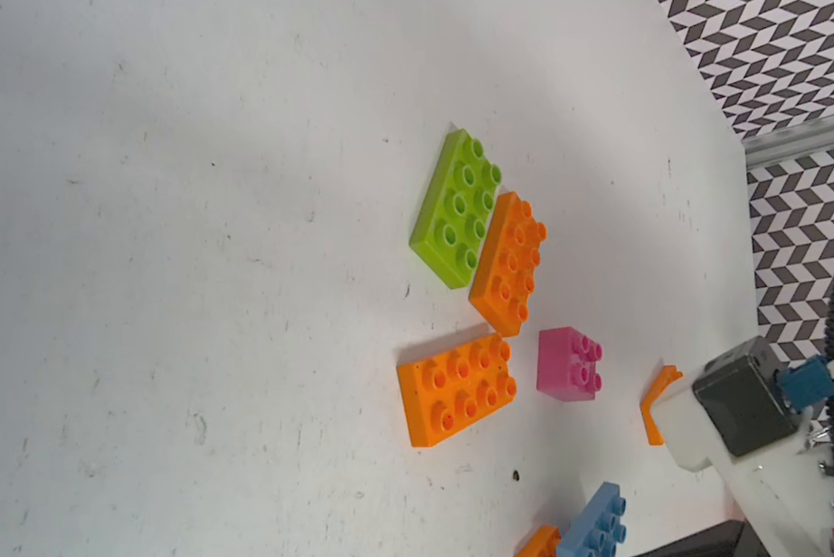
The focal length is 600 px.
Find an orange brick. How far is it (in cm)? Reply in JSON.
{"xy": [456, 387], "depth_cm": 25.7}
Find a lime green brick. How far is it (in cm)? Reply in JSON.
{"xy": [450, 228], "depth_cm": 26.2}
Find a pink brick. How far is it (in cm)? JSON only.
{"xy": [571, 357], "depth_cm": 32.6}
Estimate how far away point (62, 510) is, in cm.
14.6
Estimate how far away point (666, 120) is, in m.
0.561
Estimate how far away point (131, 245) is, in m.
0.166
